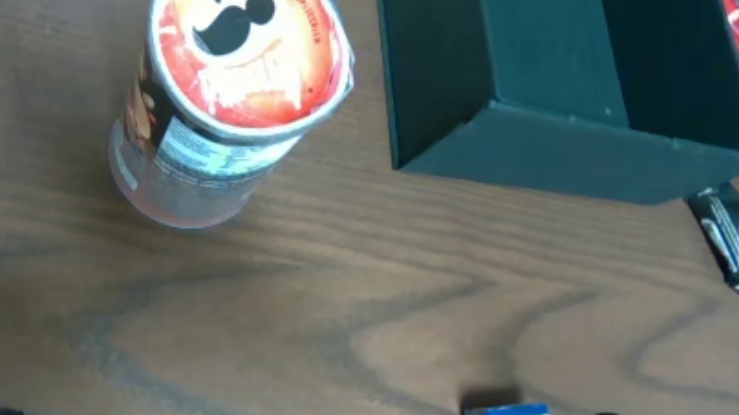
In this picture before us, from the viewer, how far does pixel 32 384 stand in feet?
0.69

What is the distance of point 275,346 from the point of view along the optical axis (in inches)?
10.36

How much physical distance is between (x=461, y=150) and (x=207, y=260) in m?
0.14

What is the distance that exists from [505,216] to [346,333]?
5.07 inches

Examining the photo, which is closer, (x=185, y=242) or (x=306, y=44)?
(x=306, y=44)

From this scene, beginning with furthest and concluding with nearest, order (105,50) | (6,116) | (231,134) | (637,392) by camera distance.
(637,392), (105,50), (6,116), (231,134)

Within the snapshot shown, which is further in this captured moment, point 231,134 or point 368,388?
point 368,388

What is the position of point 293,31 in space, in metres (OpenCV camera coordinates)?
(-0.027, -0.060, 0.206)

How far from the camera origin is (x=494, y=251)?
34.5 cm

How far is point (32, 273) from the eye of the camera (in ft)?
0.73

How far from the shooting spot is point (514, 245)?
0.35 metres

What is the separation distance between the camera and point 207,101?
0.575ft

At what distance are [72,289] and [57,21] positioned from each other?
125 mm

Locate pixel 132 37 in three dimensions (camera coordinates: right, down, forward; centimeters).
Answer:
(-11.3, -8.1, 27.5)

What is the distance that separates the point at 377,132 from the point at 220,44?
146 millimetres

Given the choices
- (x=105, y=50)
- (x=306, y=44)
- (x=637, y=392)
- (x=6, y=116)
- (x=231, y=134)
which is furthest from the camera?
(x=637, y=392)

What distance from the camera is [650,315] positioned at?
392 mm

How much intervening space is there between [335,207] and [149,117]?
0.412ft

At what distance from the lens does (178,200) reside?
0.753 feet

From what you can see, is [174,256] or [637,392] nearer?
[174,256]

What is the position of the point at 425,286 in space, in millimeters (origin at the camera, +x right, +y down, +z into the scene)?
(28, 41, 314)

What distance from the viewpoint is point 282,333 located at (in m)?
0.27

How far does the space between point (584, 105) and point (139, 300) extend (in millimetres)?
319
